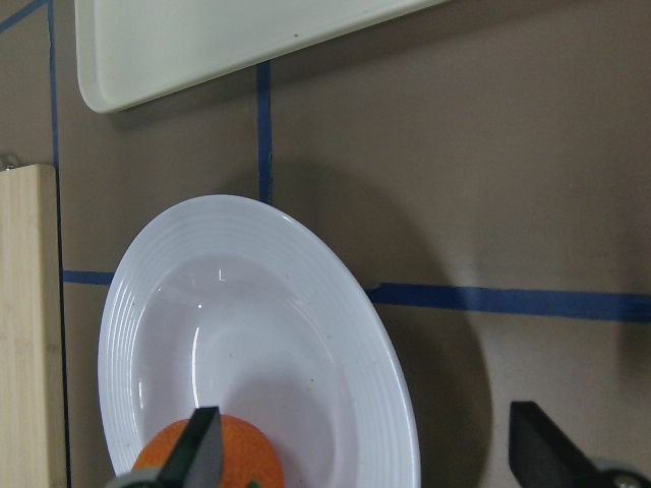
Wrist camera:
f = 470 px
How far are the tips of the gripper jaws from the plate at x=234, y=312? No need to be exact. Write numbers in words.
twelve centimetres

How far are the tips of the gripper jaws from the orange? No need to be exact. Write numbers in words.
nine centimetres

